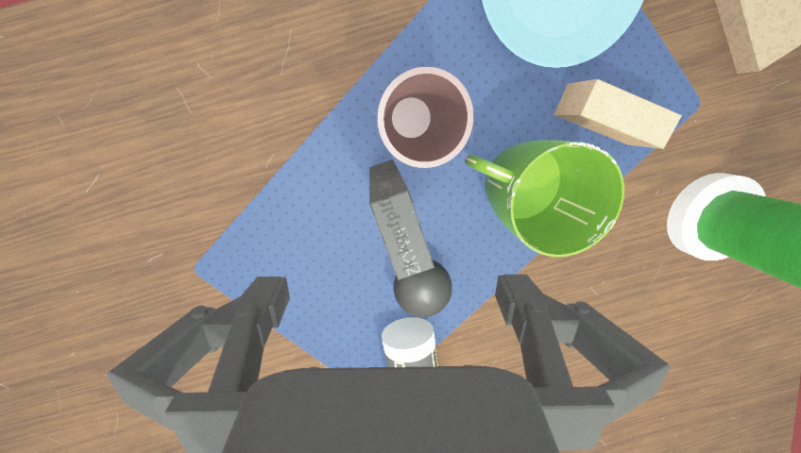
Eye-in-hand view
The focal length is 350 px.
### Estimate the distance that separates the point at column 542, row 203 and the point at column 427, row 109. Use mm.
145

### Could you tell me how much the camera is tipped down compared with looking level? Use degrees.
72

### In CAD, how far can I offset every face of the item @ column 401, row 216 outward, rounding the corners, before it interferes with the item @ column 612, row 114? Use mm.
155

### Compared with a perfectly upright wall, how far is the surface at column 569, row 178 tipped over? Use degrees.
9

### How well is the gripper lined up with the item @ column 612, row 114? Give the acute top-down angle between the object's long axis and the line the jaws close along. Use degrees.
19

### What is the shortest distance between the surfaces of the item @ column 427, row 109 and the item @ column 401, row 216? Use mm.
8

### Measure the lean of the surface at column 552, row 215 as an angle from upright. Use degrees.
9

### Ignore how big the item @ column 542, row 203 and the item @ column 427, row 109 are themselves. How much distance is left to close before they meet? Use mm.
21

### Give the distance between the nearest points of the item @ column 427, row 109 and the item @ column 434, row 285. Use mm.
100

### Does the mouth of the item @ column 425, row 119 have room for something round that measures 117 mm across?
no

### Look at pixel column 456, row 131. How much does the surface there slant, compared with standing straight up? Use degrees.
3

